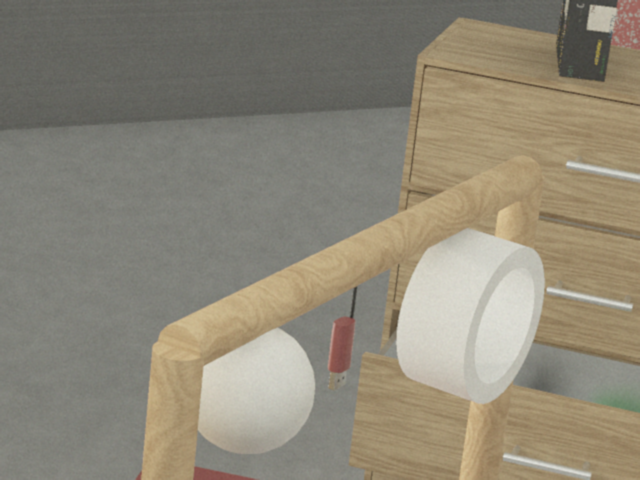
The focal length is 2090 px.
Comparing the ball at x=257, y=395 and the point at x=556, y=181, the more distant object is the point at x=556, y=181.
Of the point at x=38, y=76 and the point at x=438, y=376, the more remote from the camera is the point at x=38, y=76.
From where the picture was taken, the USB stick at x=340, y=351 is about 4.0 feet away.
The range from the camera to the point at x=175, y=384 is 3.5 feet.
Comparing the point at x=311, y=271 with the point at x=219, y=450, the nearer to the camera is the point at x=311, y=271.
